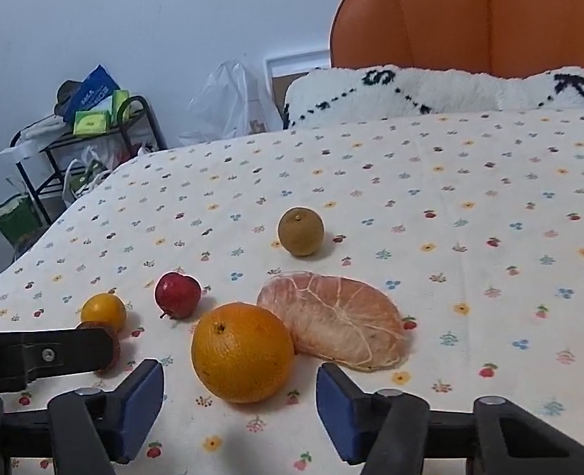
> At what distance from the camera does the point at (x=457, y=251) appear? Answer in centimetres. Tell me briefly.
The camera is 24.0 cm from the point at (x=457, y=251).
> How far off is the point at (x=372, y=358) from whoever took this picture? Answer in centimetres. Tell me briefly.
It's 18.9 cm away.
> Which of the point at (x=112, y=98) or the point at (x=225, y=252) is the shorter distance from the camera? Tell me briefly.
The point at (x=225, y=252) is closest.
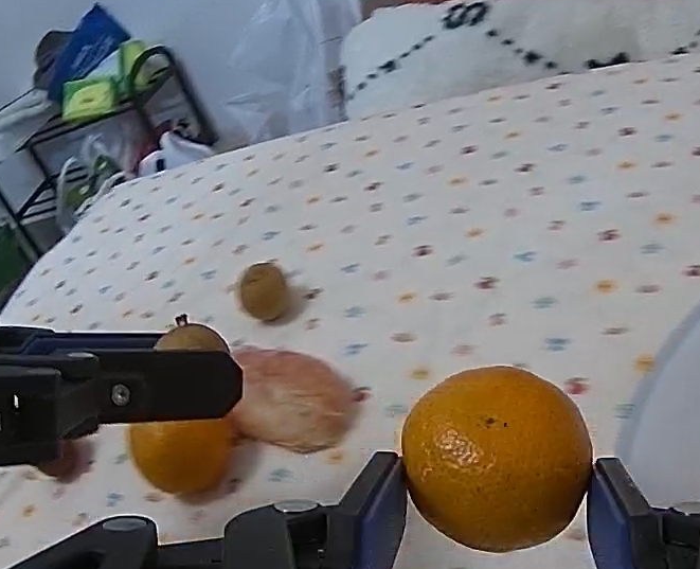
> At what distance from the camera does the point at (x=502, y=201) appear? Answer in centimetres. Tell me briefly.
The camera is 37.5 cm from the point at (x=502, y=201).
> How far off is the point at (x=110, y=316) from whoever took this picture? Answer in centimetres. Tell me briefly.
It's 44.1 cm away.
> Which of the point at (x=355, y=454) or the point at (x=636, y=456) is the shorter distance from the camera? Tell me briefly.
The point at (x=636, y=456) is closest.
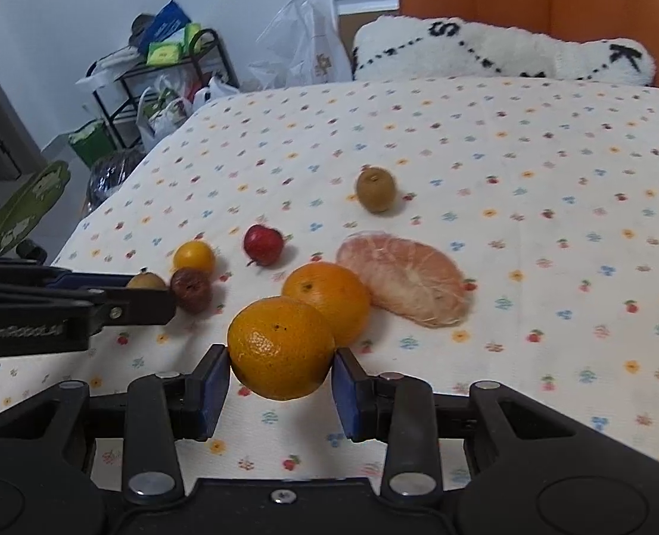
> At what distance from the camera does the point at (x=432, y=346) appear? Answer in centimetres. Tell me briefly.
The camera is 20.4 cm from the point at (x=432, y=346).
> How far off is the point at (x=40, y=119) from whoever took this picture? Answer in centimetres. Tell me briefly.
It's 212.4 cm away.
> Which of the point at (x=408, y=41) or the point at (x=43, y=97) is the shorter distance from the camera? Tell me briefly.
The point at (x=408, y=41) is closest.
